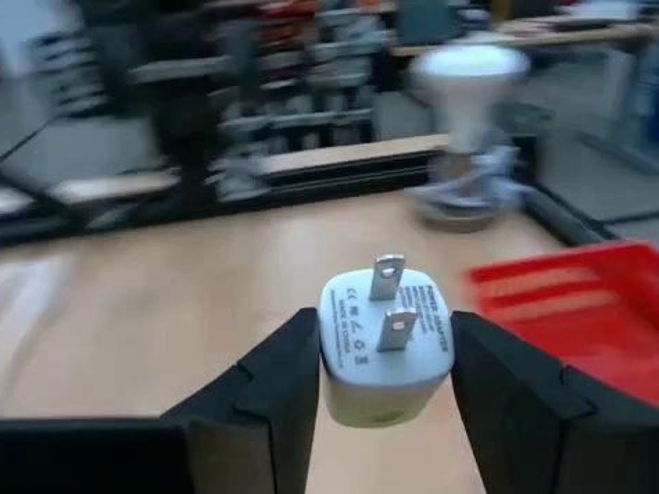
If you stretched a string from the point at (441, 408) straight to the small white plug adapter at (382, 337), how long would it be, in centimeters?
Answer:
approx. 22.5 centimeters
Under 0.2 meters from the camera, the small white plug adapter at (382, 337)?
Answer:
yep
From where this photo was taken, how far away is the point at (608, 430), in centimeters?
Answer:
approx. 5.1 centimeters
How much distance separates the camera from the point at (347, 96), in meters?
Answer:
approx. 2.161 meters
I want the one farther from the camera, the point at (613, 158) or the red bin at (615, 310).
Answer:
the point at (613, 158)
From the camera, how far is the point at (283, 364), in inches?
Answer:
approx. 3.0 inches
